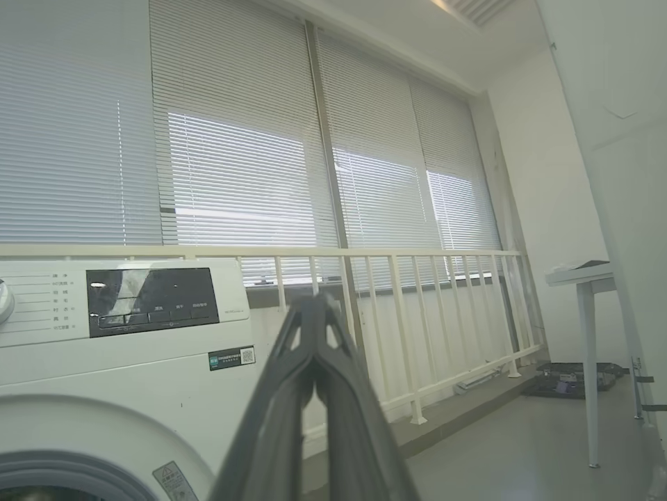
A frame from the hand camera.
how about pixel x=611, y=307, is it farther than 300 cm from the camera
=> no
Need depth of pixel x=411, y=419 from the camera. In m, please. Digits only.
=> 1.634
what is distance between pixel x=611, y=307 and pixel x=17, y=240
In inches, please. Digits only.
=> 107.5
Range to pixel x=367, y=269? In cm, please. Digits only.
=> 160.1
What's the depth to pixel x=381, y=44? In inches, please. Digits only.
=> 74.5
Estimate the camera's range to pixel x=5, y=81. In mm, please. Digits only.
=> 927
